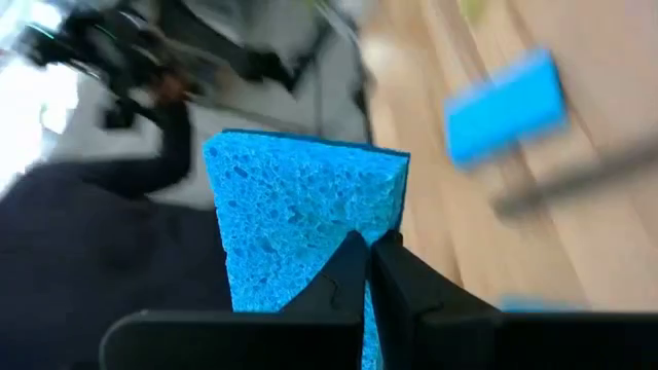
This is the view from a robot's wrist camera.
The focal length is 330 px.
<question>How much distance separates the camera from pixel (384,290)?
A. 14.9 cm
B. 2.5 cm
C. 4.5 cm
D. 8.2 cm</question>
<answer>D</answer>
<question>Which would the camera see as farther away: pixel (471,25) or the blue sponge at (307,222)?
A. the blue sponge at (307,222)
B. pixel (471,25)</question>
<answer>B</answer>
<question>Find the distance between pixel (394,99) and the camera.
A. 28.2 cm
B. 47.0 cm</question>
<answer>B</answer>
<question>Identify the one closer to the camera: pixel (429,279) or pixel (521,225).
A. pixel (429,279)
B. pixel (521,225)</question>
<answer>A</answer>
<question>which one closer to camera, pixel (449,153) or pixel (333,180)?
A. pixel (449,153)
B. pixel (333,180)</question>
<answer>B</answer>
